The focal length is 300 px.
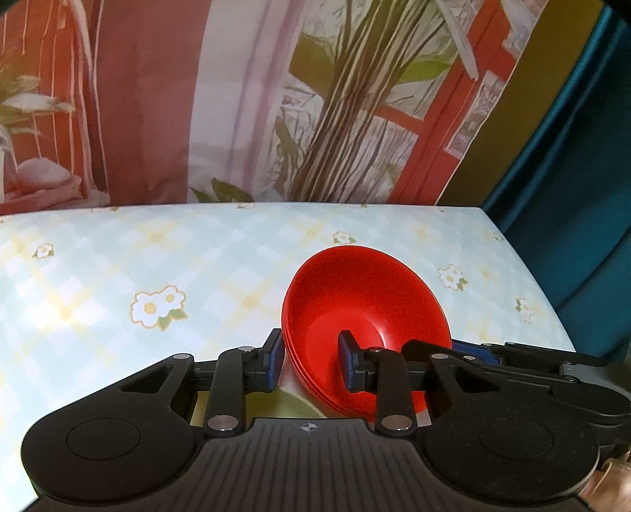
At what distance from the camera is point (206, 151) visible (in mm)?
312

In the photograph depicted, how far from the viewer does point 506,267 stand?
375 millimetres

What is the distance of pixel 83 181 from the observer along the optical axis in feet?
0.921

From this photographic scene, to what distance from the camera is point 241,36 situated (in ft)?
0.698

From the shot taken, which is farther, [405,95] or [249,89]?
[405,95]

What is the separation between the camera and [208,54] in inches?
8.65

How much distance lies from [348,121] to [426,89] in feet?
0.361

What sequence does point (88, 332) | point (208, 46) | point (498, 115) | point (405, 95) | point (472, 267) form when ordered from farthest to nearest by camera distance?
point (498, 115)
point (472, 267)
point (405, 95)
point (208, 46)
point (88, 332)

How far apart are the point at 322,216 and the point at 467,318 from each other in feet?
0.657

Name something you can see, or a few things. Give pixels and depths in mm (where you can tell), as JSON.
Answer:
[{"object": "yellow-green plate", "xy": [276, 406]}, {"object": "dark blue curtain", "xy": [583, 158]}, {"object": "table", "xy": [118, 268], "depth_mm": 211}]

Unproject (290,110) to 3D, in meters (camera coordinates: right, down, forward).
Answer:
(-0.019, -0.171, 0.294)

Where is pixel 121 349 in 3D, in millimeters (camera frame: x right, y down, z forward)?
(-132, 60, 171)

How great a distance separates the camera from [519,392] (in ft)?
0.197

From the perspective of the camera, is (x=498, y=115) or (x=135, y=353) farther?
(x=498, y=115)

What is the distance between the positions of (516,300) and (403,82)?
32.0 cm

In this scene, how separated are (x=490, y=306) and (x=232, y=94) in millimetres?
381

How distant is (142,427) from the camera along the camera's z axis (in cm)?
5.2

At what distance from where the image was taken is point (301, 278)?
18.1 centimetres
